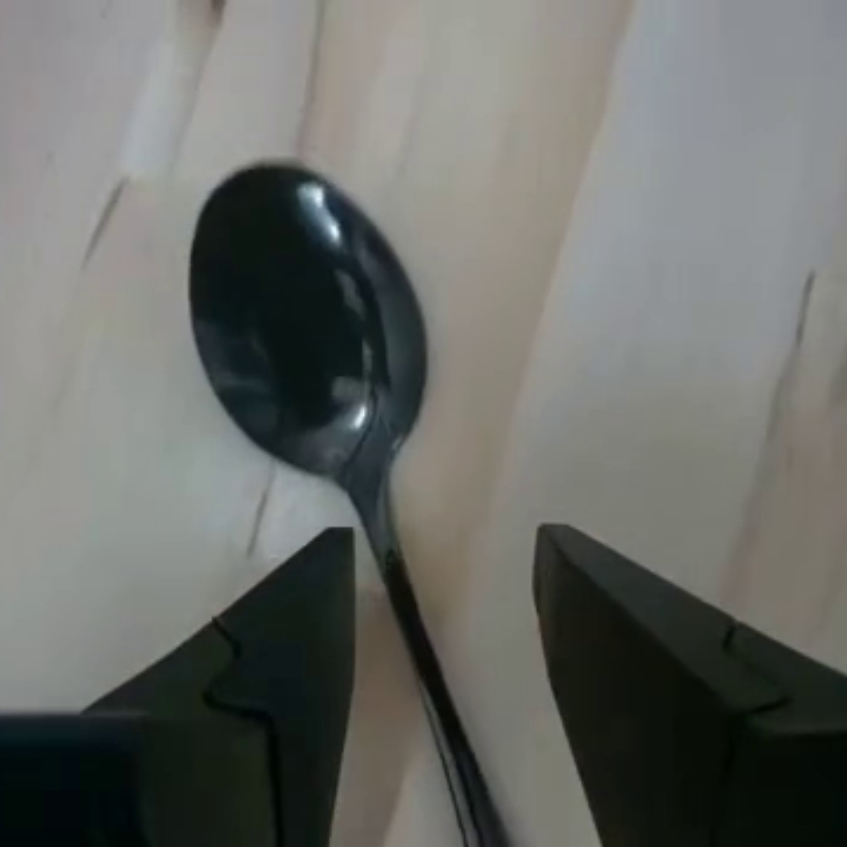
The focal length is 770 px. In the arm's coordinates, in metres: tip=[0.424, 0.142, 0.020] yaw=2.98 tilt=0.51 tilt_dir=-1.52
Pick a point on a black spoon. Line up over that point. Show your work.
Black spoon: at (304, 302)
Where the gripper would land: (461, 561)
Gap right in the image ≈ -0.025 m
Gap up in the image ≈ 0.044 m
Image right, in the arm's axes = (cos(yaw), sin(yaw)) = (cos(2.98), sin(2.98)) = (-0.987, 0.161)
Image up, in the arm's axes = (-sin(yaw), cos(yaw)) = (-0.161, -0.987)
Move = gap right × image right + gap up × image up = -0.025 × (-0.987, 0.161) + 0.044 × (-0.161, -0.987) = (0.018, -0.047) m
Target = tip + move = (0.424, 0.142) + (0.018, -0.047) = (0.442, 0.095) m
Length of the move = √(0.018² + (-0.047)²) = 0.050 m
Lined up before moving (within 0.02 m)? 0.050 ≥ 0.02, so no
